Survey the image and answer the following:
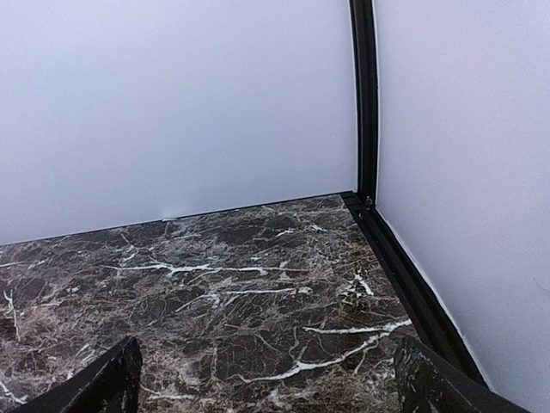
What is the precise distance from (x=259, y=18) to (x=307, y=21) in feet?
0.26

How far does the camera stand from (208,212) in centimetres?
56.9

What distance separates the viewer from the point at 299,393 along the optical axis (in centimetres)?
22.9

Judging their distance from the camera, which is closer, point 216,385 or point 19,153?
point 216,385

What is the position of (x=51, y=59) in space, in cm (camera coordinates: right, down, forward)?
(-39.5, -26.9, 39.2)

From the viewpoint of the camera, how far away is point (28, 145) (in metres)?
0.46

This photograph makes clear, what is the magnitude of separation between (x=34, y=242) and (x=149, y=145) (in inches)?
14.51

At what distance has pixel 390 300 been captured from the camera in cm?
30.4

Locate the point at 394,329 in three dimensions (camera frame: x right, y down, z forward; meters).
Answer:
(0.133, 0.127, 0.271)

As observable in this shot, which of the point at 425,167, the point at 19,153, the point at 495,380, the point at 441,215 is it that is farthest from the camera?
the point at 19,153

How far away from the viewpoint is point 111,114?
0.46m

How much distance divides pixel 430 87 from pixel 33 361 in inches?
24.00

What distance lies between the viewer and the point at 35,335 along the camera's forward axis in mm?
300

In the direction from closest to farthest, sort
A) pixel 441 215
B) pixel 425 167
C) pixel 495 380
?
1. pixel 495 380
2. pixel 441 215
3. pixel 425 167

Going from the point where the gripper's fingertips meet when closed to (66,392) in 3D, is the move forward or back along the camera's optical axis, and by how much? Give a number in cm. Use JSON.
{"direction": "back", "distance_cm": 4.0}

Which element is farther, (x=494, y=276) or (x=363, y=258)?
(x=363, y=258)

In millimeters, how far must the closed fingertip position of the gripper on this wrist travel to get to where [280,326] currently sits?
221

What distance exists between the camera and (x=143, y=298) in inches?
14.11

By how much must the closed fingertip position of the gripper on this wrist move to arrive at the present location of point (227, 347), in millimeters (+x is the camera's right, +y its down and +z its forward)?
(-42, 95, 190)

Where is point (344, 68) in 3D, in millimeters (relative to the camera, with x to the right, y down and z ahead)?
(133, -238, 458)

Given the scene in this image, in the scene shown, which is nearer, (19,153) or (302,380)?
(302,380)

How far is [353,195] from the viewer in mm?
552

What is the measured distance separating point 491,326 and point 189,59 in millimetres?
547

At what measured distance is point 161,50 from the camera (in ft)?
1.37

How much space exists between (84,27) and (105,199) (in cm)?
33.3

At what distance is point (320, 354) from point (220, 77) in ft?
1.40

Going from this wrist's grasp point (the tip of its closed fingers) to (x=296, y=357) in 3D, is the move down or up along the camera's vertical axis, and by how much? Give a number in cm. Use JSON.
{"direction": "down", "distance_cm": 9.6}
